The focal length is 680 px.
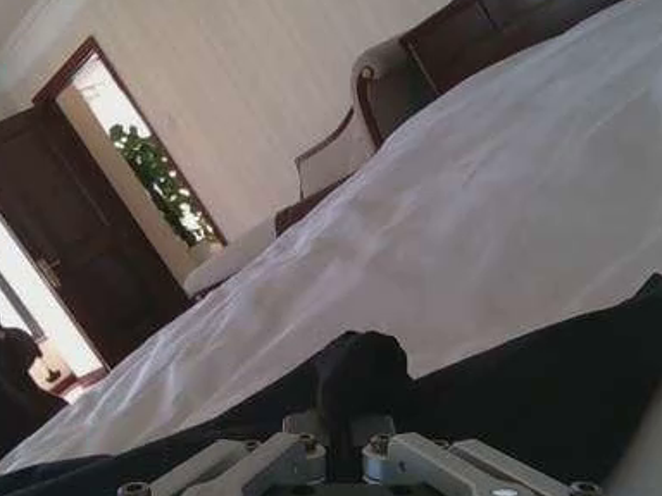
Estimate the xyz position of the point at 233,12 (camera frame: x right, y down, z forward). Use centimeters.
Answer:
(-57.6, -138.4, 399.6)

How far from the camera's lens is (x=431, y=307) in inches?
14.94

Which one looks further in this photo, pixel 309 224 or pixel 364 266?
pixel 309 224

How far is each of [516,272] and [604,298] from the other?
7.5 cm

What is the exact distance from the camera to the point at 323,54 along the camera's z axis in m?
3.853

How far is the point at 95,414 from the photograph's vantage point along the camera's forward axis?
0.649 meters

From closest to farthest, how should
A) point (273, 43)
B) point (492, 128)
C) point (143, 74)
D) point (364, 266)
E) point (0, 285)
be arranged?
point (364, 266)
point (492, 128)
point (273, 43)
point (143, 74)
point (0, 285)

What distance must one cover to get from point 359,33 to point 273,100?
2.357 ft

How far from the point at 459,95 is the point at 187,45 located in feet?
10.826

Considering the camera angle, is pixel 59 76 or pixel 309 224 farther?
pixel 59 76

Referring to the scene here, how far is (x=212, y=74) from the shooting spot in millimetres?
4259

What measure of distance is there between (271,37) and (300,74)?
0.908 feet

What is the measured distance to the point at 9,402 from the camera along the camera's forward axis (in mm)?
3282

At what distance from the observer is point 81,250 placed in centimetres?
494.4

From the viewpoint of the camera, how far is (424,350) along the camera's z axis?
0.337 metres

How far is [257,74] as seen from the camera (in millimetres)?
4103

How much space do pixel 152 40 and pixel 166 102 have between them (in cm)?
40.5

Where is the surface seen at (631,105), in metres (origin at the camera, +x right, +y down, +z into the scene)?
(0.219, -0.103, 0.503)

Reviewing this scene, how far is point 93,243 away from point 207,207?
38.87 inches

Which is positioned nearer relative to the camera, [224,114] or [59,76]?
[224,114]

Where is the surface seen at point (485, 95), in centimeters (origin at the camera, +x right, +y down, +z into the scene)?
(24.1, -23.9, 107.9)

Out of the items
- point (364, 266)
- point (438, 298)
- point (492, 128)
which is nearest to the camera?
point (438, 298)

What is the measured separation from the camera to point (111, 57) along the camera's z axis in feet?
15.007
